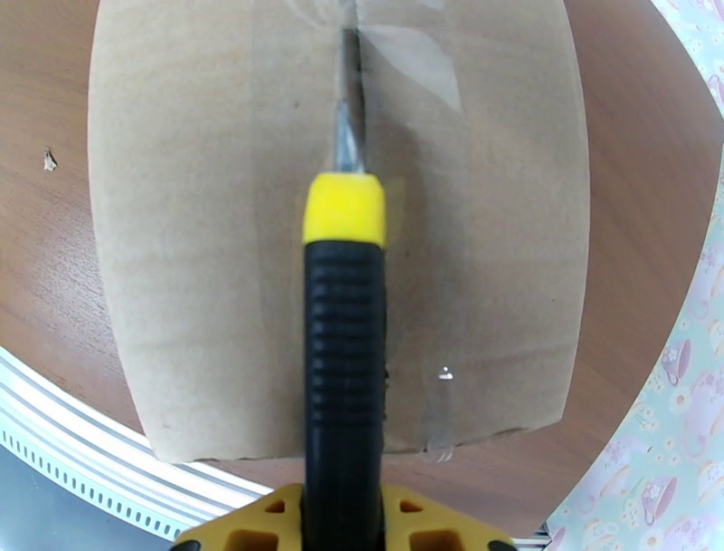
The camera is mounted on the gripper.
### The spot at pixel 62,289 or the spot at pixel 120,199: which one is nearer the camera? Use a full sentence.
Out of the spot at pixel 62,289 and the spot at pixel 120,199, closest to the camera is the spot at pixel 120,199.

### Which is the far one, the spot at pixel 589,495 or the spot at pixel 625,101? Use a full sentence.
Comparing the spot at pixel 625,101 and the spot at pixel 589,495, the more distant object is the spot at pixel 589,495.

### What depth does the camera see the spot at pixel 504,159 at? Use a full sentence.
The distance from the camera to the spot at pixel 504,159 is 0.077 meters.

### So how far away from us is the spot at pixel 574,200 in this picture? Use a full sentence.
The depth of the spot at pixel 574,200 is 0.082 meters.

